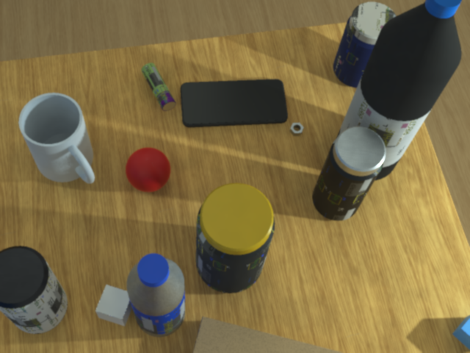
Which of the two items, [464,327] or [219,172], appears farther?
[219,172]

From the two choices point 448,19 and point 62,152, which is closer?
point 448,19

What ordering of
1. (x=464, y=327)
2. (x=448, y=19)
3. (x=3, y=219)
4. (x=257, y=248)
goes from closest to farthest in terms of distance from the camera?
(x=448, y=19), (x=257, y=248), (x=464, y=327), (x=3, y=219)

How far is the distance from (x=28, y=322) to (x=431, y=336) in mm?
467

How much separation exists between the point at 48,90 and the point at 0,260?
0.311 meters

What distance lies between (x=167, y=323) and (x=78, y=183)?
0.238 m

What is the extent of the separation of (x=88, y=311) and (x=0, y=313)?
10.2 cm

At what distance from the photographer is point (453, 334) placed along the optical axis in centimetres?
78.0

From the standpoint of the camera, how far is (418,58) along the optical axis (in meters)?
0.644

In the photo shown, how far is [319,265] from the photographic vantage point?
809 millimetres

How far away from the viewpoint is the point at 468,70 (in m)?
1.950

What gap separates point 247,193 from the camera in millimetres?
682

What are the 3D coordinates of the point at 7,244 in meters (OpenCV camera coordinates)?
(-0.279, 0.083, 0.796)

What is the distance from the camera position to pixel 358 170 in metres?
0.710

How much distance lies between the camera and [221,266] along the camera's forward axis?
69.6 cm

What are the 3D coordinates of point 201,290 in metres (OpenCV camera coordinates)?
(-0.040, 0.137, 0.786)

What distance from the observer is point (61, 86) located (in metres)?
0.901
